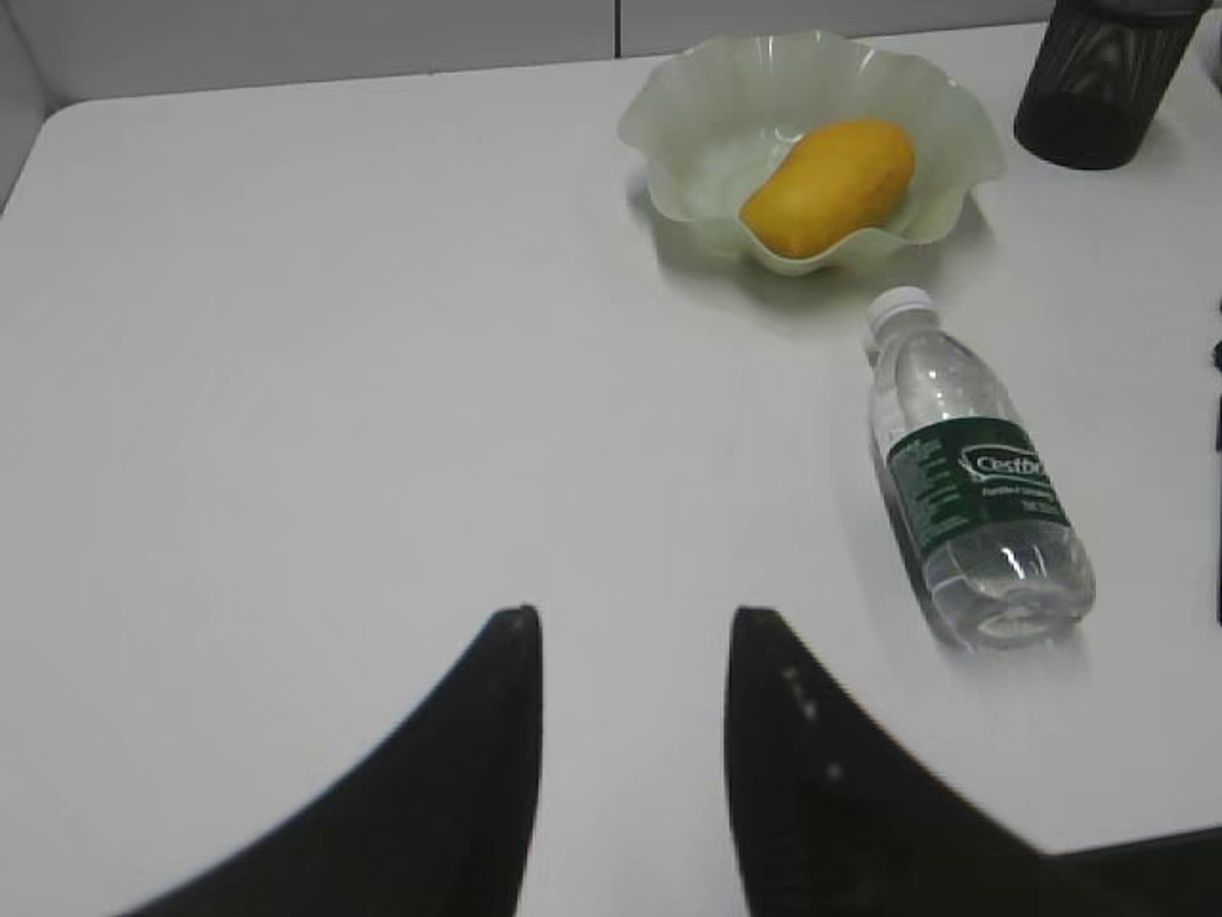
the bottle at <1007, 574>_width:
0.057m
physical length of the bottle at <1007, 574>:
0.177m
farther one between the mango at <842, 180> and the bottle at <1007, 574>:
The mango
